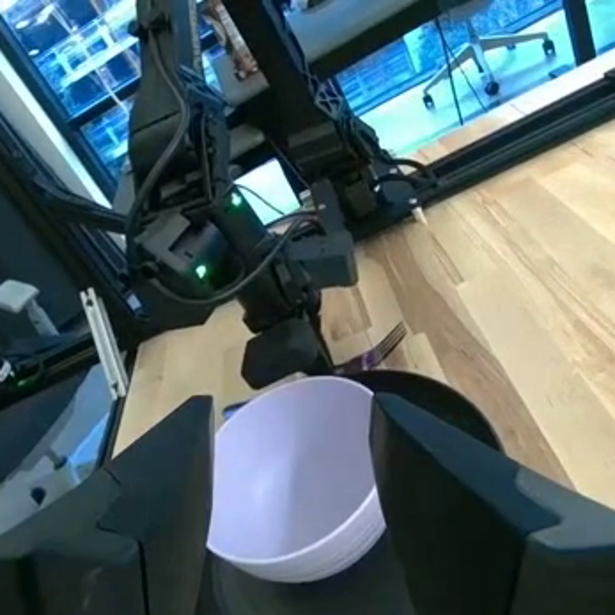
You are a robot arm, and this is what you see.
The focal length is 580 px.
**How far does the hand need to go straight ahead to be even with the bowl located at (295,511) (centimeters)?**
It's 25.0 cm.

